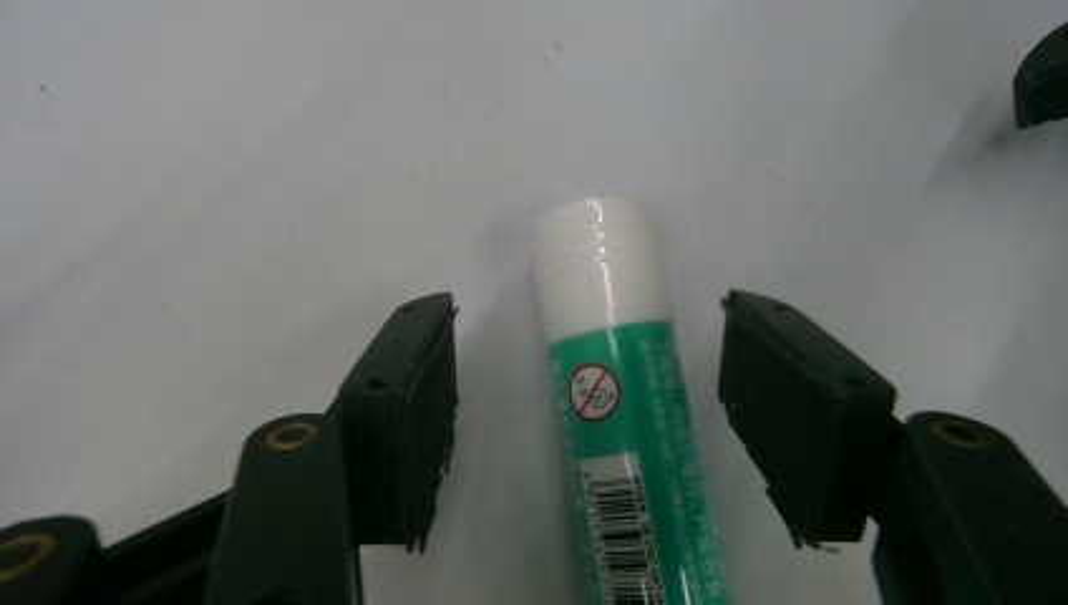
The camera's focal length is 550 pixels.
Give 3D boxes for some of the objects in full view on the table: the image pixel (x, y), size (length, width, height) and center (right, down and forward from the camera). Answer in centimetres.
black plastic object: [814, 419], [4.3, 1.2, 4.4], [4.5, 1.9, 9.9] cm

